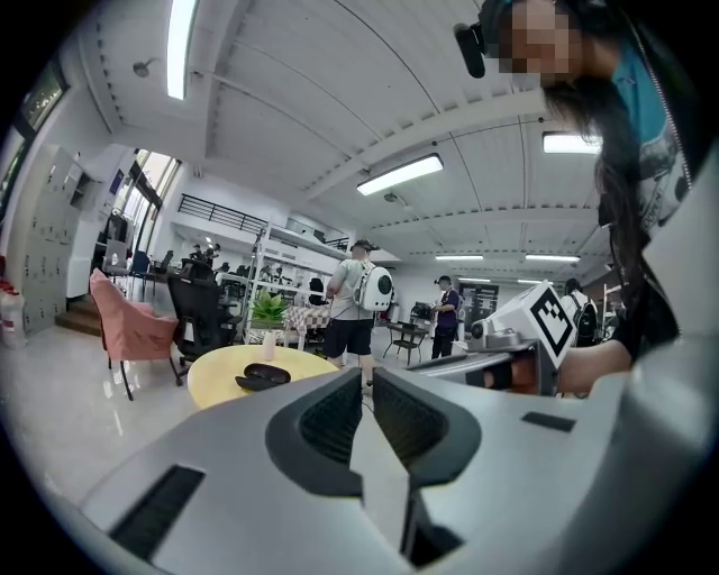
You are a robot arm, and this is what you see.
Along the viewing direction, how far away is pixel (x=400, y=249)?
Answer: about 513.5 cm
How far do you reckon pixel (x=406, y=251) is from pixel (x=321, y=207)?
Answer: about 293.4 cm
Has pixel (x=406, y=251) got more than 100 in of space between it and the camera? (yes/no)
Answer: yes
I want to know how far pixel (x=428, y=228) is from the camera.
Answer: about 330.5 cm
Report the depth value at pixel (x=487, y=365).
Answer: about 10.9 cm
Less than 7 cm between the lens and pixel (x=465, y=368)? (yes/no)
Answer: no
